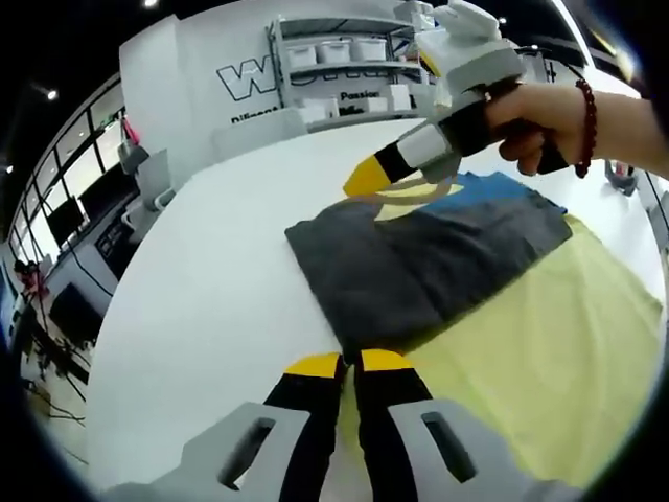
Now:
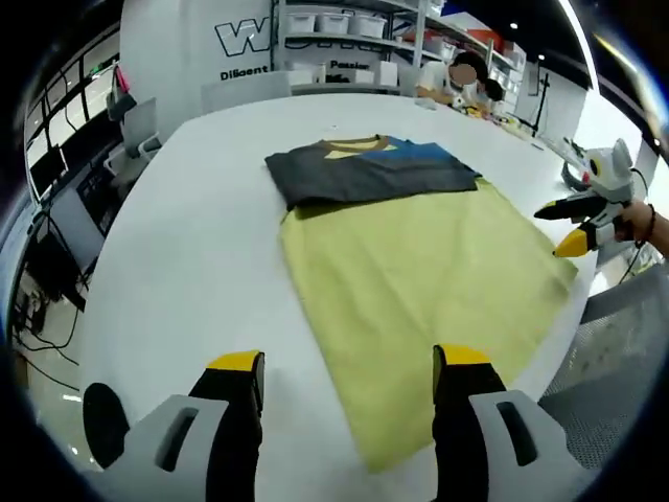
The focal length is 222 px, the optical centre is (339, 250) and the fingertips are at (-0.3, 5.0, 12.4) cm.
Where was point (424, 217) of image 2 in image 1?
[546, 314]
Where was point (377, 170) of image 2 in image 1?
[461, 234]
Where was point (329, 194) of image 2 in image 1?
[412, 307]
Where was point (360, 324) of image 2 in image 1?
out of view
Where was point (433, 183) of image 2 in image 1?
[533, 241]
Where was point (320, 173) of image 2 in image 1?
[381, 256]
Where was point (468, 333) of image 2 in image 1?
out of view
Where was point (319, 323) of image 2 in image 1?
out of view
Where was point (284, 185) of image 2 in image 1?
[324, 289]
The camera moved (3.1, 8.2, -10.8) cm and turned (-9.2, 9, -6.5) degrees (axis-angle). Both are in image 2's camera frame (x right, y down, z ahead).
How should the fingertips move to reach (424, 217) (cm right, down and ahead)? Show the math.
In image 1: (546, 314)
Lens distortion: too large to triangulate
Depth ~ 24.2 cm
Right of the camera ~ 9.9 cm
Down from the camera ~ -3.9 cm
Offset = (right, down, depth) - fingertips = (9.9, -3.9, 24.2) - (-0.3, 5.0, 12.4) = (10.2, -8.9, 11.8) cm
Would closing now pinch that exact spot? no
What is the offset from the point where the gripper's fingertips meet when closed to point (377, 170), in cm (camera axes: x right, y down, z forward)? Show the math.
In image 1: (461, 234)
Lens distortion: too large to triangulate
Depth ~ 30.0 cm
Right of the camera ~ 5.5 cm
Down from the camera ~ -11.4 cm
Offset = (right, down, depth) - fingertips = (5.5, -11.4, 30.0) - (-0.3, 5.0, 12.4) = (5.8, -16.4, 17.6) cm
Would closing now pinch that exact spot? no
